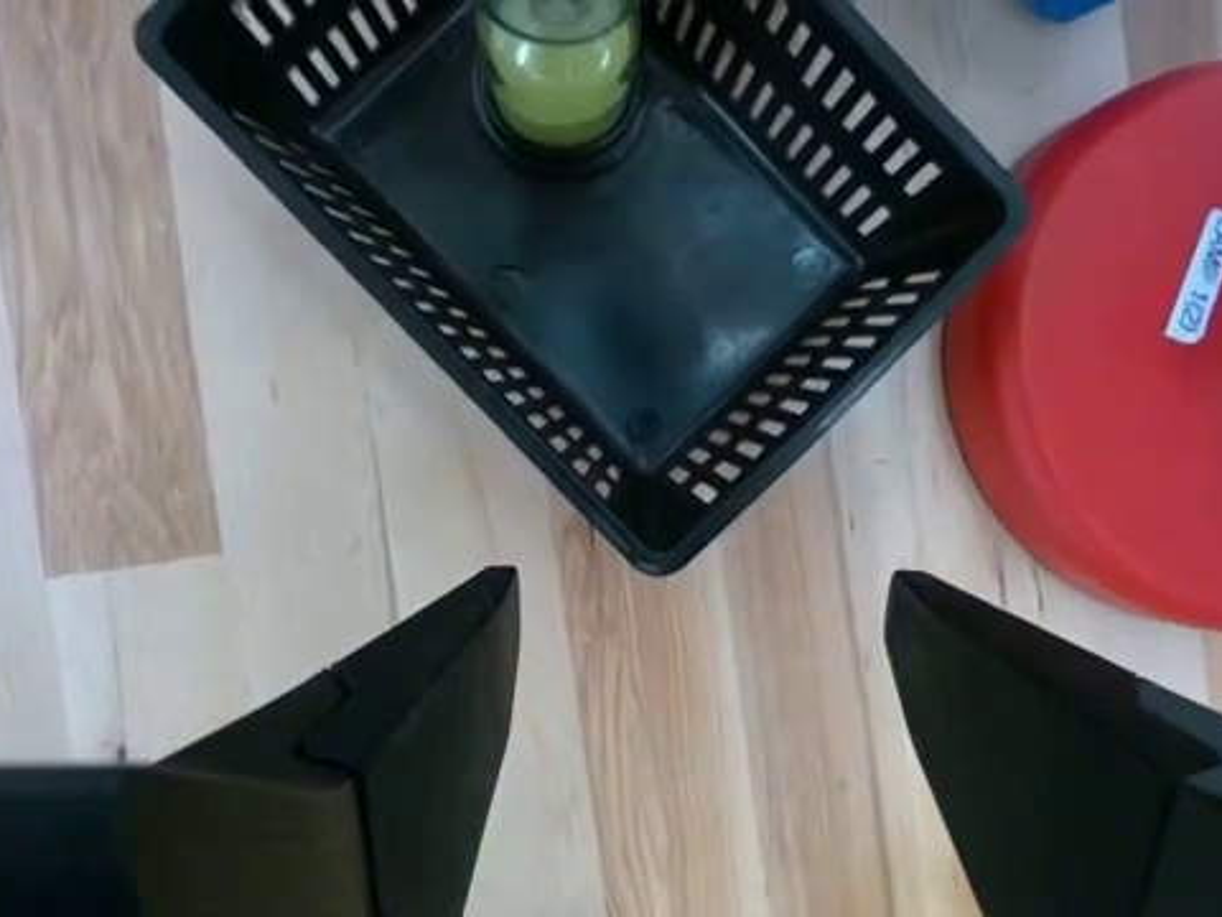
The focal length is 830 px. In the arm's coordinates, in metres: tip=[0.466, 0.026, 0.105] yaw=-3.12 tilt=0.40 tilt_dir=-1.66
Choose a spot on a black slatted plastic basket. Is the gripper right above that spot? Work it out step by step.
Black slatted plastic basket: at (668, 301)
Where the gripper would land: (667, 565)
Offset right in the picture ≈ 0.004 m
Offset up in the picture ≈ 0.065 m
Picture right, in the arm's axes = (cos(yaw), sin(yaw)) = (cos(-3.12), sin(-3.12)) = (-1.000, -0.022)
Picture up, in the arm's axes = (-sin(yaw), cos(yaw)) = (0.022, -1.000)
Move = offset right × picture right + offset up × picture up = 0.004 × (-1.000, -0.022) + 0.065 × (0.022, -1.000) = (-0.003, -0.065) m
New position = tip + move = (0.466, 0.026) + (-0.003, -0.065) = (0.463, -0.039) m
Distance to move = √((-0.003)² + (-0.065)²) = 0.065 m
Lined up (within 0.02 m)? 0.065 ≥ 0.02, so no
